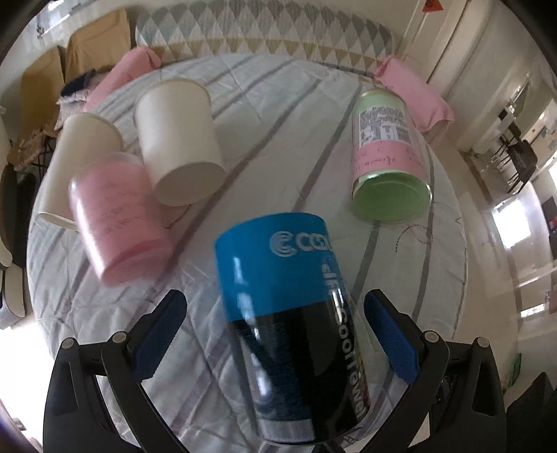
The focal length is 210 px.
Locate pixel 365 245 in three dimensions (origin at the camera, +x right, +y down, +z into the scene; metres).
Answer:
(0.072, 0.013, 0.158)

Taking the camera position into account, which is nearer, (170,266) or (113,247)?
(113,247)

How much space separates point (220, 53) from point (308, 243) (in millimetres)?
1223

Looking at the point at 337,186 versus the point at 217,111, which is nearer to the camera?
the point at 337,186

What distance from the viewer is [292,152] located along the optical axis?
0.189 meters

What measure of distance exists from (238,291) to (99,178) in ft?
0.348

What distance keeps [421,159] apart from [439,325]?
0.143 metres

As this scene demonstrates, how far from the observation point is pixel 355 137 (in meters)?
0.166

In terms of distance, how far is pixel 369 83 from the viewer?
0.979m

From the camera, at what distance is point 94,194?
0.299ft

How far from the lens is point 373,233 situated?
0.164 meters

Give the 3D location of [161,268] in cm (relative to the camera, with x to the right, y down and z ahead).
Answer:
(-7.7, 2.7, 13.2)

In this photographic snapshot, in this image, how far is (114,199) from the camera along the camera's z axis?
3.75 inches

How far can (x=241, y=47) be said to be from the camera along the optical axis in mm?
821

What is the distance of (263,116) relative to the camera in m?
0.207

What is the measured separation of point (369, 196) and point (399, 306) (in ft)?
0.293

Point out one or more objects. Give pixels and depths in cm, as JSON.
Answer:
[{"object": "pink cup", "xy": [115, 216], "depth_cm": 9.3}, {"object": "quilt-covered round table", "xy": [279, 115], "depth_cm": 21.0}]

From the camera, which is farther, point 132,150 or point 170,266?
point 132,150
